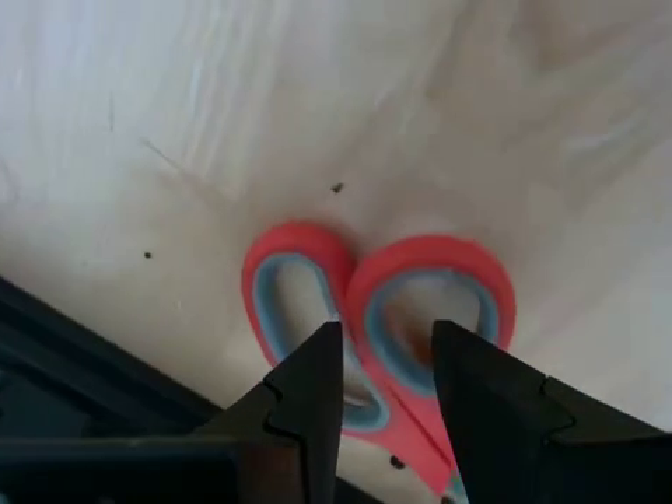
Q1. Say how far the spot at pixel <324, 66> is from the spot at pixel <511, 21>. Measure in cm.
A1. 3.7cm

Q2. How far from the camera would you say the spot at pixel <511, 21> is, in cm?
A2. 8.2cm

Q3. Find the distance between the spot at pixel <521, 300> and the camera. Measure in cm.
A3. 11.1cm

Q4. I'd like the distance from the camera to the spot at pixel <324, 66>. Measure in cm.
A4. 9.4cm

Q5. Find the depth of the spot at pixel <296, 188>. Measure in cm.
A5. 10.9cm

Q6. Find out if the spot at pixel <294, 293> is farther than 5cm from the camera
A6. yes

